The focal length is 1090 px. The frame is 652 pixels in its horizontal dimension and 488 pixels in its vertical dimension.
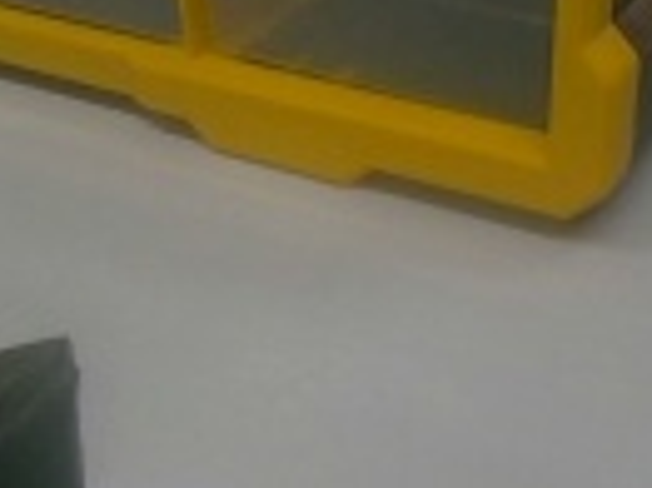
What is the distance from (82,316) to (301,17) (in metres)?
0.10

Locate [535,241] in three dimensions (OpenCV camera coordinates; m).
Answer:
(0.056, 0.000, 0.288)

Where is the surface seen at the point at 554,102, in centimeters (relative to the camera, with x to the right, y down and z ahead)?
(5.7, -3.5, 26.7)

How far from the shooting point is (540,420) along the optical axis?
23.3cm

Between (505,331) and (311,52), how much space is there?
0.347ft

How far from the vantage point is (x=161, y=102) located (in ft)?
1.12

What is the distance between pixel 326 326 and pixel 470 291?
38 mm

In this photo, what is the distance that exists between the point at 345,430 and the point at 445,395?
24 millimetres

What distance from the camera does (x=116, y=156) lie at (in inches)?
13.37

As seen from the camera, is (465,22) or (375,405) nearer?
(375,405)

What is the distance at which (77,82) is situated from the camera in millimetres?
383

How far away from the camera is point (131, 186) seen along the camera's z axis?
32.5 centimetres

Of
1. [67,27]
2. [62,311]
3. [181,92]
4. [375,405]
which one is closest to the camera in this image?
[375,405]

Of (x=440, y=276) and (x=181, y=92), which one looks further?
(x=181, y=92)

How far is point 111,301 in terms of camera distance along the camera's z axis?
11.02 inches

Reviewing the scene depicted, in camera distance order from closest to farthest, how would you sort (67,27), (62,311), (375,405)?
(375,405)
(62,311)
(67,27)

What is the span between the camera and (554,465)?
22.2cm

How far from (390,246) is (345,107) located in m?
0.04

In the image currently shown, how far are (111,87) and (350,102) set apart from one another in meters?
0.09

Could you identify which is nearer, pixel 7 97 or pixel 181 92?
pixel 181 92

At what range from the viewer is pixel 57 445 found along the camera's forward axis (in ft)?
0.27

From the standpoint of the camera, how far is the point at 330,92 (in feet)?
1.02

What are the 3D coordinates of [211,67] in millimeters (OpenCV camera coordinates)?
(-33, -52, 330)
